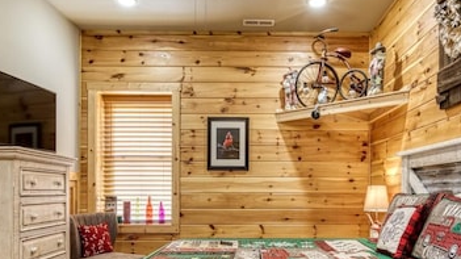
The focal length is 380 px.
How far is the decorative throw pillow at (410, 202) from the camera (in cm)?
240.5
